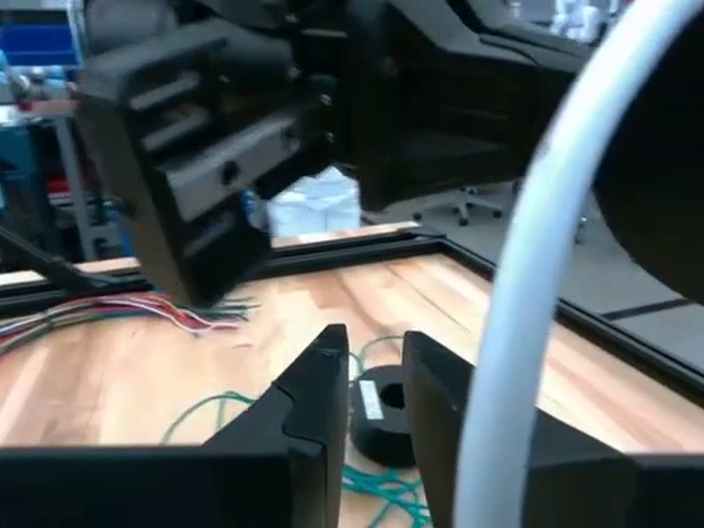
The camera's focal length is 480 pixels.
- In the direction the fingers point, how far is the small black spool at (380,437) ahead of the jaws?
- Approximately 15.5 cm.
- The small black spool at (380,437) right of the gripper? Answer yes or no.
- Yes.
- In the wrist-mounted camera's picture, how far above or below the tool's aim does the small black spool at (380,437) appear?
- Down by 15.8 cm.
